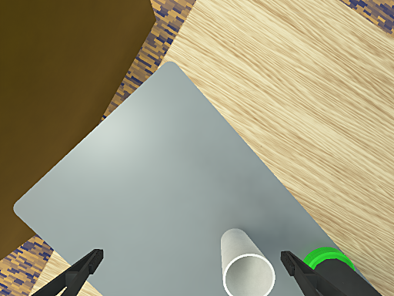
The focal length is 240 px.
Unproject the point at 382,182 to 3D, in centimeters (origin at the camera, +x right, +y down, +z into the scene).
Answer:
(32.4, 6.0, 41.8)

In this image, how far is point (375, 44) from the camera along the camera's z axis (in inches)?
15.45

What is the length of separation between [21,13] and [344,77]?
0.551 meters

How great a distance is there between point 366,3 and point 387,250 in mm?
1088

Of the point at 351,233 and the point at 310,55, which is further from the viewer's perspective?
the point at 351,233

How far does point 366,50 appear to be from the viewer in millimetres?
393

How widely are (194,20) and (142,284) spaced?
450 millimetres

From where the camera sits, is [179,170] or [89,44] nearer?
[179,170]

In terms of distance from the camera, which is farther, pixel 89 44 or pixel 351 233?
pixel 89 44

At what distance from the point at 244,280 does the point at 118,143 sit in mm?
289

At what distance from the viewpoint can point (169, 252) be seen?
416 millimetres

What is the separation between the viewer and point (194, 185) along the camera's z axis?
1.328ft

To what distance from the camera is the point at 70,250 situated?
40.8 cm

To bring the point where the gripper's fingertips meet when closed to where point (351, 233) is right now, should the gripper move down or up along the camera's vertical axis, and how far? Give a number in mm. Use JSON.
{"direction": "down", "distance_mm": 90}

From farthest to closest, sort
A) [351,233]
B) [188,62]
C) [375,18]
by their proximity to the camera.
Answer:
[375,18] → [351,233] → [188,62]

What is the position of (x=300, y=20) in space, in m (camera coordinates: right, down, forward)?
(0.166, -0.205, 0.384)

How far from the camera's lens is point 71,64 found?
621mm

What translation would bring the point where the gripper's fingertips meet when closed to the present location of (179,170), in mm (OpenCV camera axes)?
(-26, -26, 260)

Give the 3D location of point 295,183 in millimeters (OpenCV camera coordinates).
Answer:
(169, 62, 412)

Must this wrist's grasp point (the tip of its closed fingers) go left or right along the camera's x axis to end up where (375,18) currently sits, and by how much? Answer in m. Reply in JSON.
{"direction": "right", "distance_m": 0.785}

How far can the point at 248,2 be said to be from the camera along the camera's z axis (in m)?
0.378

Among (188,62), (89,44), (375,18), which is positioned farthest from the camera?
(375,18)

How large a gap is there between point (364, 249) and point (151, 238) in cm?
38.1

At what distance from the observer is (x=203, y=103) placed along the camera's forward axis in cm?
39.1

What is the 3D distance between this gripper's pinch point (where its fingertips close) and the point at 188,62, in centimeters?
31.4

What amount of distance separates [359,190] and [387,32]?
1032 millimetres

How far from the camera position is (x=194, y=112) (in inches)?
15.43
